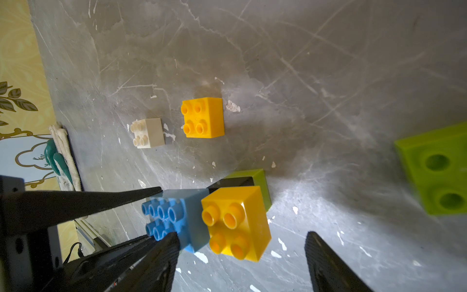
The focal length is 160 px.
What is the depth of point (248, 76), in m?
0.132
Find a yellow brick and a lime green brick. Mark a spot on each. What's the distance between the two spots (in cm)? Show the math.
Yellow brick: at (234, 211), depth ≈ 8.4 cm
Lime green brick: at (433, 152), depth ≈ 7.1 cm
Gap across the image ≈ 9.1 cm
Depth gap = 8.4 - 7.1 = 1.3 cm
Total distance = √(gap across the image² + depth gap²) = √(9.1² + 1.3²) = 9.2 cm
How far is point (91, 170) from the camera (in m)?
0.389
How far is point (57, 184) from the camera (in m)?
0.542
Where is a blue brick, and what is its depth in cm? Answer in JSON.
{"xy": [175, 210], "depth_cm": 9.7}
